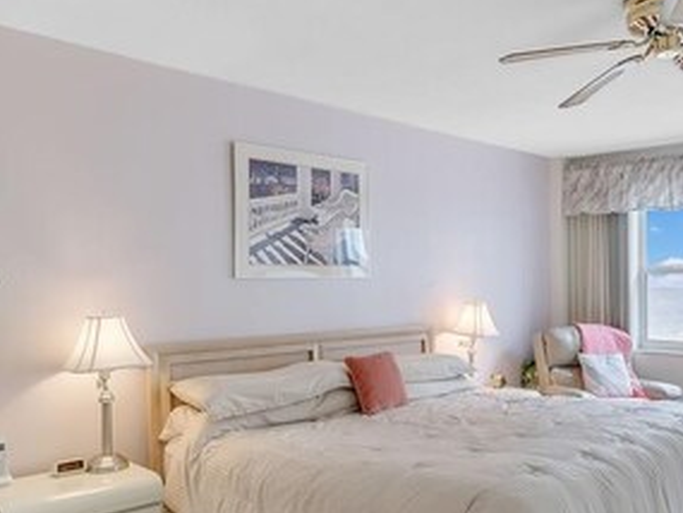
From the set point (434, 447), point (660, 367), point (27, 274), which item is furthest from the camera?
point (660, 367)

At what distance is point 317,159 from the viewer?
4.13 meters

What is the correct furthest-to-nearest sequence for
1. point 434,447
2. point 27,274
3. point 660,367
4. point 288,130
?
point 660,367 > point 288,130 > point 27,274 > point 434,447

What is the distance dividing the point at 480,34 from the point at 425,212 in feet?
6.42

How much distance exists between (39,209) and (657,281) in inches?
175

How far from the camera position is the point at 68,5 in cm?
289

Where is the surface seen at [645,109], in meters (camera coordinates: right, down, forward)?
(1.90, -0.92, 3.91)

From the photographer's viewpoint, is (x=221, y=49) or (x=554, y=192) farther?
(x=554, y=192)

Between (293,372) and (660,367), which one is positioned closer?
(293,372)

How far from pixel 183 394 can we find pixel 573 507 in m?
1.99

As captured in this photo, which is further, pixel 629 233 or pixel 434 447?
pixel 629 233

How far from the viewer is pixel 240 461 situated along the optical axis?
285 cm

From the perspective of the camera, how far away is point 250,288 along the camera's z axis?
3880 millimetres

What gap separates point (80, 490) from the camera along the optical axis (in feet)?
9.23

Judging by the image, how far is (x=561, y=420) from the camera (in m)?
2.95

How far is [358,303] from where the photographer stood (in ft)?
14.2

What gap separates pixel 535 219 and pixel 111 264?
11.7 feet

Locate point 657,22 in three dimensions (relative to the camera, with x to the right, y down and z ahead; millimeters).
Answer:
(1145, -844, 2269)

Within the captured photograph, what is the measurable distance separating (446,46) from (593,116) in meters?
1.57

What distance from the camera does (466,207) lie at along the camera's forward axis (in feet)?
16.4

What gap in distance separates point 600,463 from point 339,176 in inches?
99.0

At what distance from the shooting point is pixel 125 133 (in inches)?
137

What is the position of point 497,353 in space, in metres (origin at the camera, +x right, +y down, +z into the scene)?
(1.28, 0.79, 5.23)
